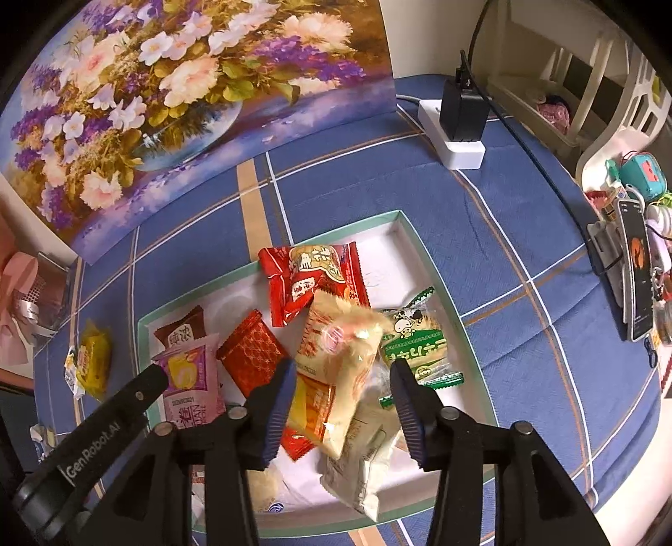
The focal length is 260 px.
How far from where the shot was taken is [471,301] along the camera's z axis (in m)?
0.20

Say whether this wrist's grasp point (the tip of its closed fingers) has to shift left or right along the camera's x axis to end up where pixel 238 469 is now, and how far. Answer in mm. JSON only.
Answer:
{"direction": "left", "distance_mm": 27}

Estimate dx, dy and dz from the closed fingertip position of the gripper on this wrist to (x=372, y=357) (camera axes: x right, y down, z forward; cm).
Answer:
(1.9, 0.3, 2.6)

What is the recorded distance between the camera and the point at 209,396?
15.1 cm

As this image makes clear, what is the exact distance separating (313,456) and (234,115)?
36.5 centimetres

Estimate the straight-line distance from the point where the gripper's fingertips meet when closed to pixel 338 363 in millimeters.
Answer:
20

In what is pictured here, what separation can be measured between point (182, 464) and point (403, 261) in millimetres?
207

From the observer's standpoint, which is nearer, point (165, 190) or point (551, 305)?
point (551, 305)

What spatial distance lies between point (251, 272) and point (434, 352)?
0.529 ft

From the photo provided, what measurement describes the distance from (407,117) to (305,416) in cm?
36.0

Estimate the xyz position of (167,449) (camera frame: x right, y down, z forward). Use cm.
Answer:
(-5.0, 4.5, 5.2)

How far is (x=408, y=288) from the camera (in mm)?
207

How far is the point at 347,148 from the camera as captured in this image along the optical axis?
10.73 inches

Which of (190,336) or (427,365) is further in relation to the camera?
(190,336)

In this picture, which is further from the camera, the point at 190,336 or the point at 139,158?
the point at 139,158

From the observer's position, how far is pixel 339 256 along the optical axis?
7.54 inches

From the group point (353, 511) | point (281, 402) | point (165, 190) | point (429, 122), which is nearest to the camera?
point (281, 402)

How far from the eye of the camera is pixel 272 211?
25.8 centimetres

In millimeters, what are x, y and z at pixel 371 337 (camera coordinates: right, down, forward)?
(19, 26, 155)

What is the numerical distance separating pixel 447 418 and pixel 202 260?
272mm

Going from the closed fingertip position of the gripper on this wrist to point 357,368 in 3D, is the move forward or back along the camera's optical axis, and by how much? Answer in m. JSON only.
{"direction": "forward", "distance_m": 0.020}

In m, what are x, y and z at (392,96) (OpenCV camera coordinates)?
(0.072, -0.267, 0.266)

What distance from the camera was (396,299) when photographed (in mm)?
206

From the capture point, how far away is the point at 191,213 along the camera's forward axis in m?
0.28

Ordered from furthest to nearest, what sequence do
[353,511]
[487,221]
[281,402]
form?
1. [487,221]
2. [353,511]
3. [281,402]

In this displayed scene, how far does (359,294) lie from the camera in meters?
0.19

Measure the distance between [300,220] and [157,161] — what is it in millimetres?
222
